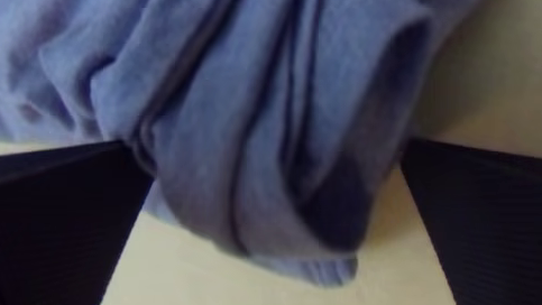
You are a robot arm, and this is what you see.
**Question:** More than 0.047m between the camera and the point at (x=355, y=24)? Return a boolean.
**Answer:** true

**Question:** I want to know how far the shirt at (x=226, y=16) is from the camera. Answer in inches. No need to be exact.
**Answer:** 3in

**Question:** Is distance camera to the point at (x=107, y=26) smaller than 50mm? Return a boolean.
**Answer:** false

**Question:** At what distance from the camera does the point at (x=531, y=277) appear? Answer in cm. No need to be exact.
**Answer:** 5cm

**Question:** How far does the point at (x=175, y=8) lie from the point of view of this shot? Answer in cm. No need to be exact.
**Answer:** 8cm

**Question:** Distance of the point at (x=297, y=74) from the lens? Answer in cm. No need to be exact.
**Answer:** 8cm

